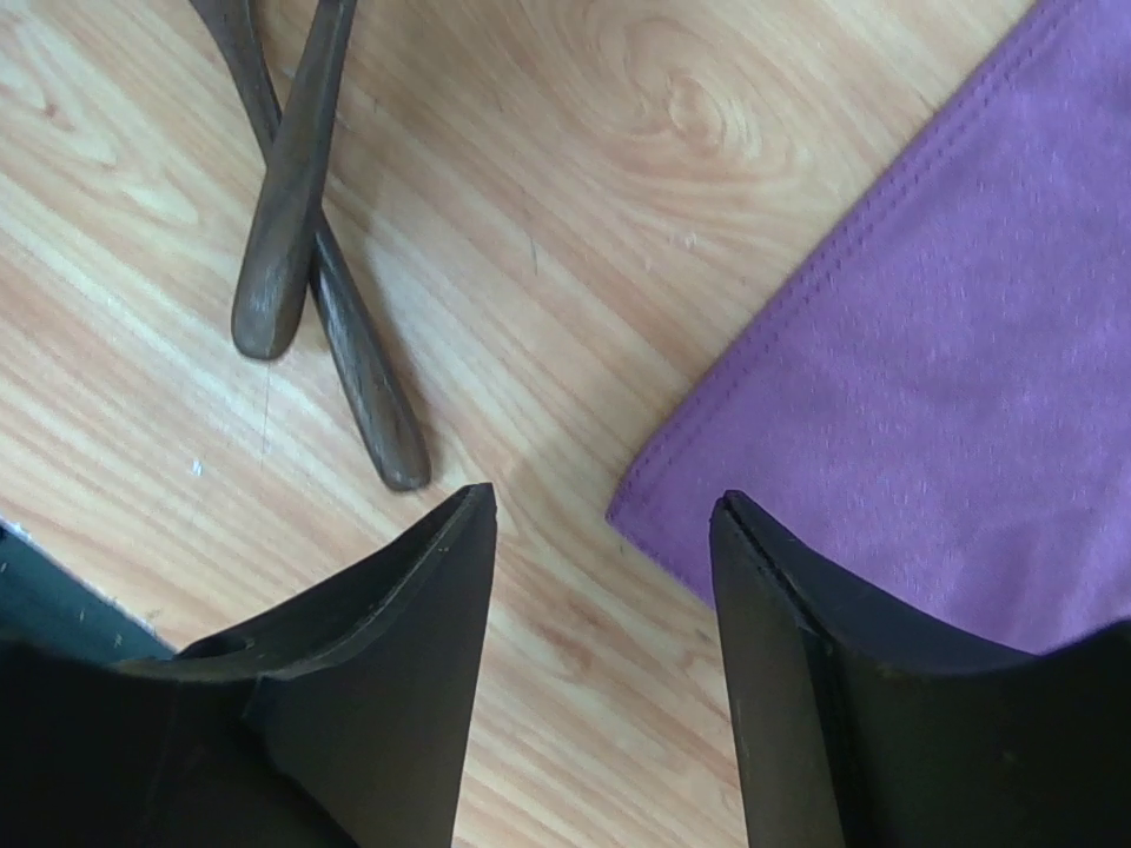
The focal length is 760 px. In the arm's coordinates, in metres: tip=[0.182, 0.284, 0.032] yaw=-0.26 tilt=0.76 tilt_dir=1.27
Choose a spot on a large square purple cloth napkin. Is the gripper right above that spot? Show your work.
Large square purple cloth napkin: pixel (1098, 318)
Where the gripper would land: (597, 487)
Error right in the picture ≈ 0.110 m
Error up in the picture ≈ 0.037 m
Picture right, in the arm's axes = (cos(yaw), sin(yaw)) = (cos(-0.26), sin(-0.26)) = (0.966, -0.257)
Picture up, in the arm's axes = (-sin(yaw), cos(yaw)) = (0.257, 0.966)
Move = error right × picture right + error up × picture up = 0.110 × (0.966, -0.257) + 0.037 × (0.257, 0.966) = (0.116, 0.007) m
Goal = tip + move = (0.182, 0.284) + (0.116, 0.007) = (0.298, 0.291) m
Length of the move = √(0.116² + 0.007²) = 0.116 m
Lined up (within 0.02 m)? 0.116 ≥ 0.02, so no
